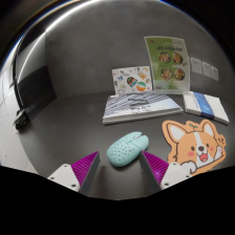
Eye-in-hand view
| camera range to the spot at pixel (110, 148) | 18.3 cm |
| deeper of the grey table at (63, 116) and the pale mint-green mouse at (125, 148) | the grey table |
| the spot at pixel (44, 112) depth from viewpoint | 57.5 cm |
